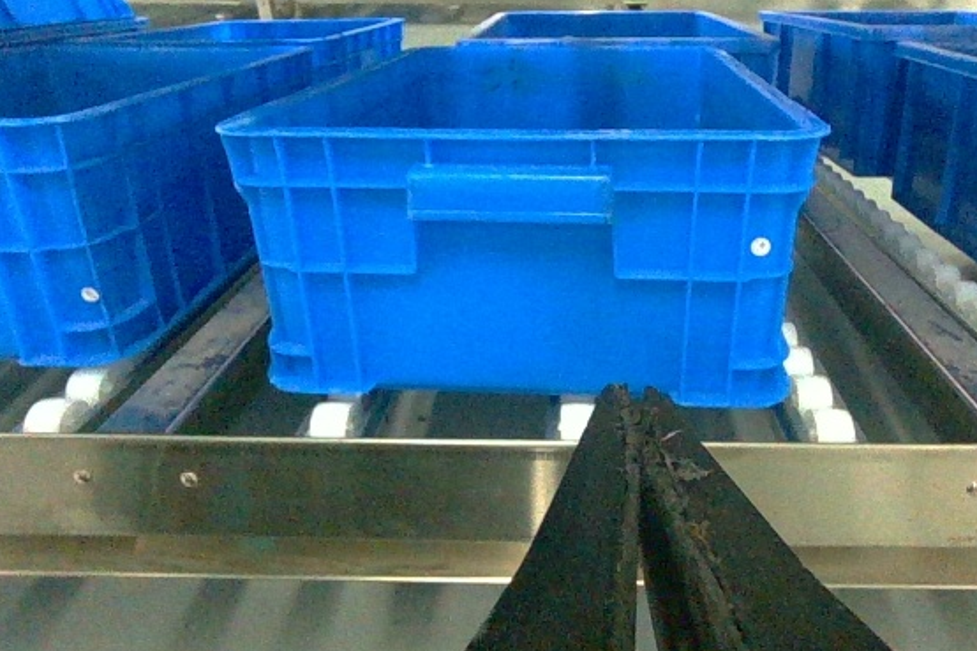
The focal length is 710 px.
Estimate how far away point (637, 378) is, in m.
0.407
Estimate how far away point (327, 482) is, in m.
0.364
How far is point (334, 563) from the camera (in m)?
0.387
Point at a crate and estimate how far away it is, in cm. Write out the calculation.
Location: (484, 214)
Endpoints: (250, 212), (795, 229)
Span in pixels = sqrt((795 - 250)^2 + (229 - 212)^2) = 545 px
True span: about 29.0 cm
Distance from the camera = focal length * true span / span in pixels = 710 * 29.0 / 545 = 37.8 cm
